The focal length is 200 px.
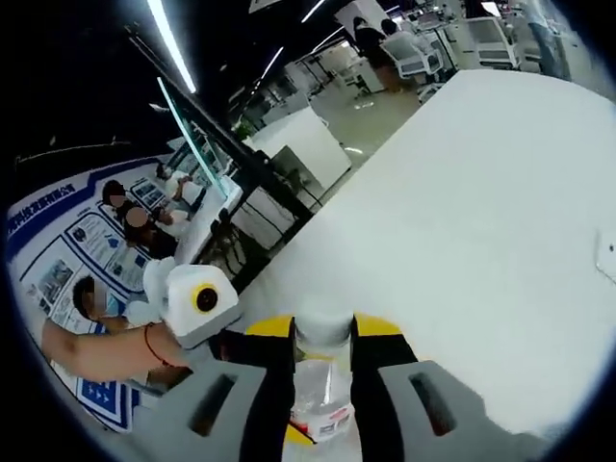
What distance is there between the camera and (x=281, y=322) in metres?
0.096

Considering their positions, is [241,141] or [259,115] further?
[259,115]

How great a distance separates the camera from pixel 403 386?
4.4 cm

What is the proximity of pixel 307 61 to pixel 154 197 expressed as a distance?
4.453 metres

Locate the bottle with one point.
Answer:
[322,409]

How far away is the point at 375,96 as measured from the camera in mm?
3096

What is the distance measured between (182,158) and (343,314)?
503.4 centimetres

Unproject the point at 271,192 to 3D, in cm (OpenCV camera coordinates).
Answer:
(-11.7, -8.0, 49.5)

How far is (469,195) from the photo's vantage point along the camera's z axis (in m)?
0.212

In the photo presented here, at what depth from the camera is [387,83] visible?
101.98 inches

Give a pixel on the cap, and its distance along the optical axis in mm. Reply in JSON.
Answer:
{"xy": [322, 325], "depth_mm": 98}

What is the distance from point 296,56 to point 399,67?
3.125m

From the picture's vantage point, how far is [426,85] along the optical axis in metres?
1.919

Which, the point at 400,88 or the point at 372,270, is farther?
the point at 400,88

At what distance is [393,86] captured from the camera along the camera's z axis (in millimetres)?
2574

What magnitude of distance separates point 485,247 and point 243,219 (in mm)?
1712

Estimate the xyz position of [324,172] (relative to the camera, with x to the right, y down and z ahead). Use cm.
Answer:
(5.7, -48.9, 189.7)

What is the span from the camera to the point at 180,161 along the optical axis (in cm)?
372.3

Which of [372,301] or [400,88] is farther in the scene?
[400,88]
